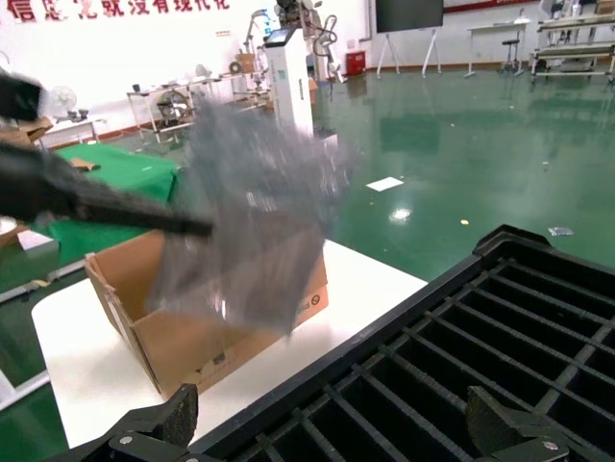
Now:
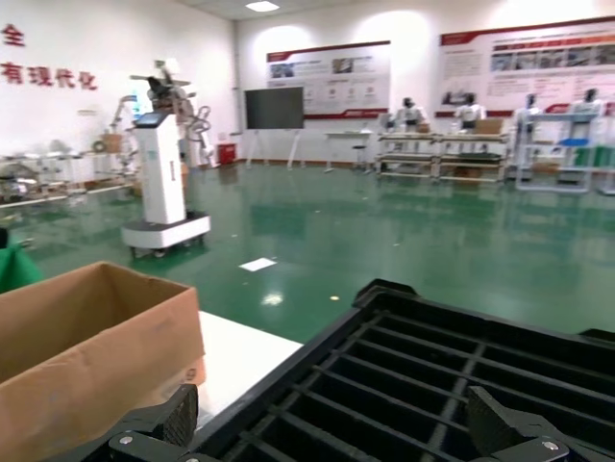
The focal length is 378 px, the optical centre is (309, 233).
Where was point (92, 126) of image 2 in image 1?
[228, 47]
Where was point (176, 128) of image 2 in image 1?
[304, 43]
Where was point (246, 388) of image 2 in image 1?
[364, 316]
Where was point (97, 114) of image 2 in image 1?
[232, 33]
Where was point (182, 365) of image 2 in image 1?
[308, 292]
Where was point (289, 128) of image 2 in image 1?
[425, 27]
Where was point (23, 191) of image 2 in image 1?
[178, 115]
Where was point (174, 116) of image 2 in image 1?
[301, 31]
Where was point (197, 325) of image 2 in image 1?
[320, 259]
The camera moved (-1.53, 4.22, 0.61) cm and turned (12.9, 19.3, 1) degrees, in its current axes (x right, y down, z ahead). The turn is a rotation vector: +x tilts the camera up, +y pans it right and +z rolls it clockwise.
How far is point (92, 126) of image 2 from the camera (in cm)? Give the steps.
Same point in image 1: (228, 47)
Lens distortion: small
Corrected for the turn = (228, 47) rotated by (-12.9, -19.3, -1) degrees = (89, 129)
Parallax in x = 89 - 92 = -3 px, too small to triangulate
Estimated depth ≈ 648.0 cm
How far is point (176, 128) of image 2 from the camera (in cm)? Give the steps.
Same point in image 1: (304, 43)
Lens distortion: small
Corrected for the turn = (304, 43) rotated by (-12.9, -19.3, -1) degrees = (174, 134)
Parallax in y = 134 - 128 = 6 px, too small to triangulate
Estimated depth ≈ 322.7 cm
